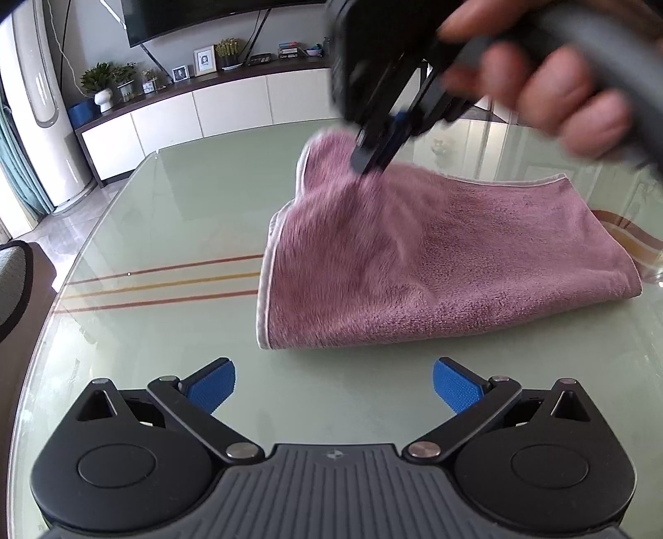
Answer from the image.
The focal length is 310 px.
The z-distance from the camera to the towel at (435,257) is 22.2 cm.
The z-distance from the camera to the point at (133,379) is 17.6 cm.
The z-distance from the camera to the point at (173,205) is 31.6 cm.
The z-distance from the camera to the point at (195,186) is 33.8 cm.
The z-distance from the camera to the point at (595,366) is 15.9 cm.
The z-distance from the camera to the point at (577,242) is 22.9 cm.
